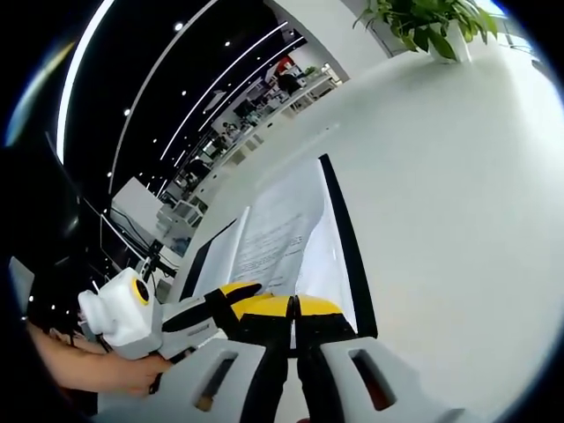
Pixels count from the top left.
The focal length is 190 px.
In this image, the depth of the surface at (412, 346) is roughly 77 millimetres.
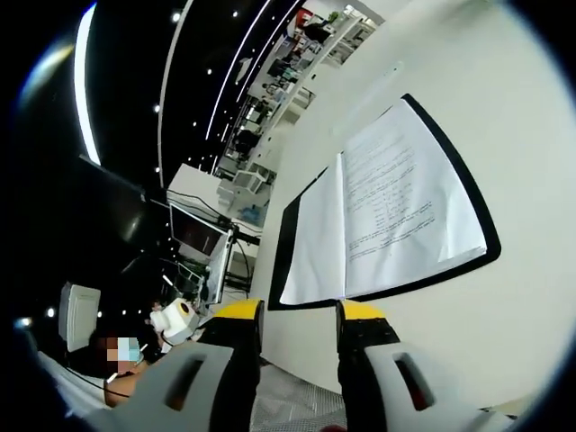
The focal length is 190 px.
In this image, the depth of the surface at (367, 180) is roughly 278 millimetres.
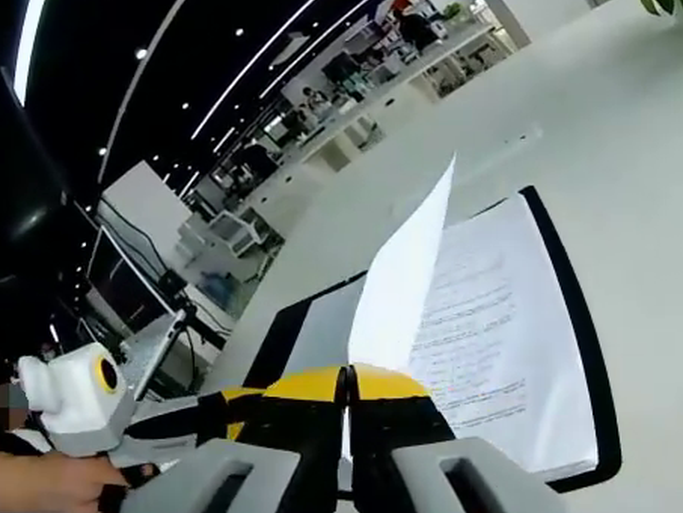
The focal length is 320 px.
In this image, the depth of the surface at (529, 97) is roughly 481 millimetres.
